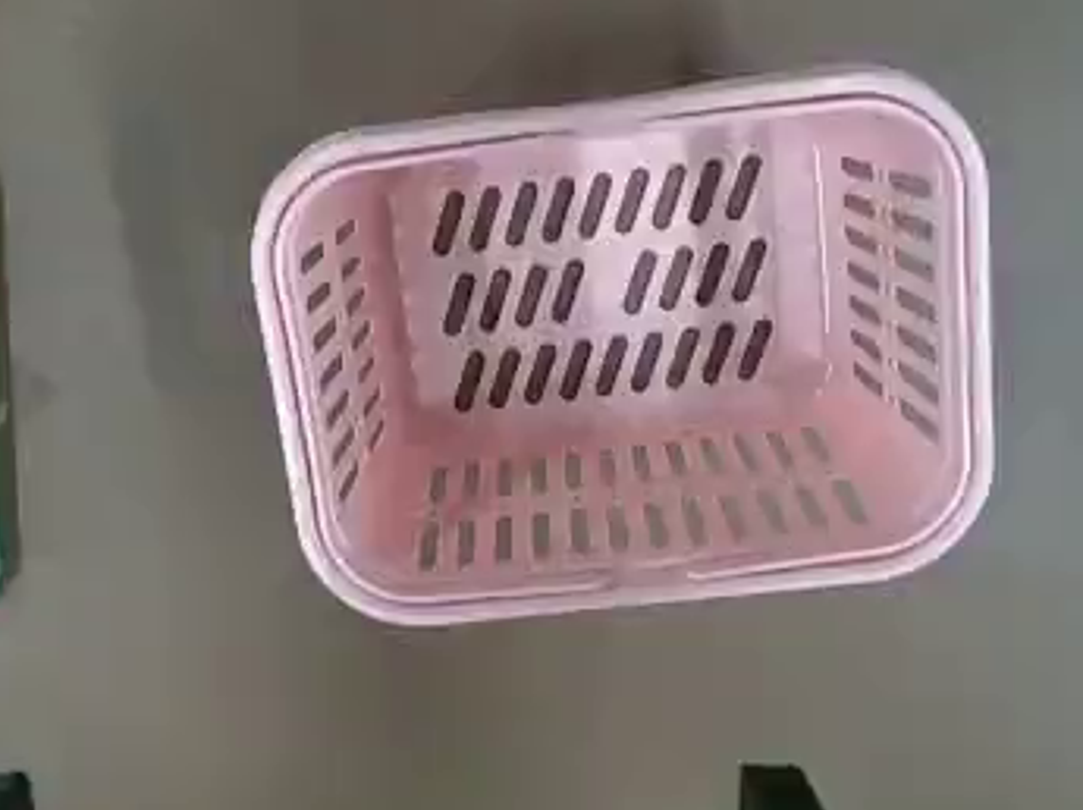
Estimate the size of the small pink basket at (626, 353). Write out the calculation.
Real span ≈ 27.5 cm
Edges: (275, 386), (987, 313)
Span in pixels = √((987 - 275)² + (386 - 313)²) = 716 px
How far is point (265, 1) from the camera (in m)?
0.587
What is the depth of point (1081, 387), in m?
0.611
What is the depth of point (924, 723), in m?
0.662
